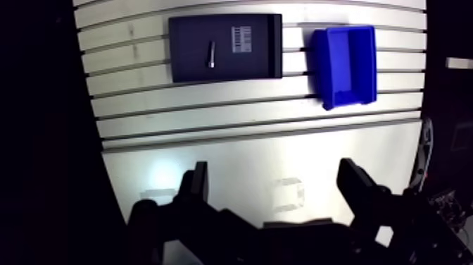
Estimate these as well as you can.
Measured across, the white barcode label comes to four centimetres.
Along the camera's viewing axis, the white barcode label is forty-nine centimetres out.
